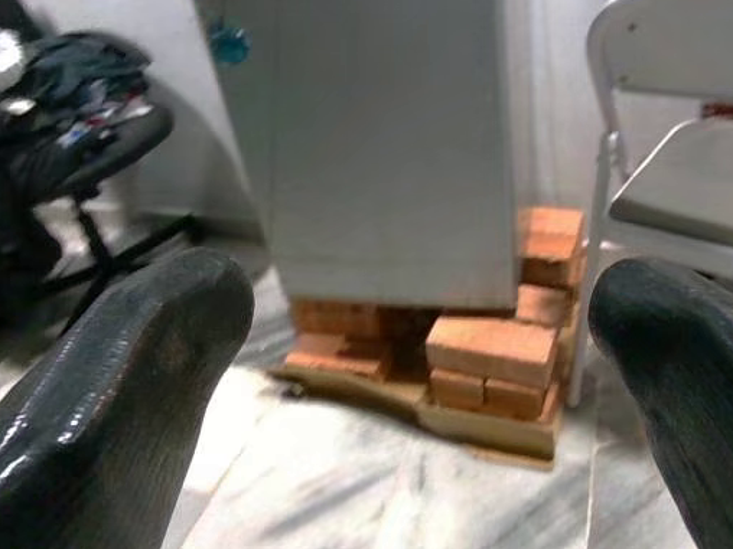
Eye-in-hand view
Depth-wise, point <108, 95> exceeds point <111, 368> by 132.9 centimeters.
Depth-wise, point <97, 150> exceeds point <271, 225> by 26.5 centimeters.
The depth of point <328, 510> is 98.8 centimeters.
Between point <108, 95> and point <528, 304>, the distance is 107.7 centimeters.
The 3D distance between point <407, 461> and point <111, 368> comes to 102.0 centimeters.
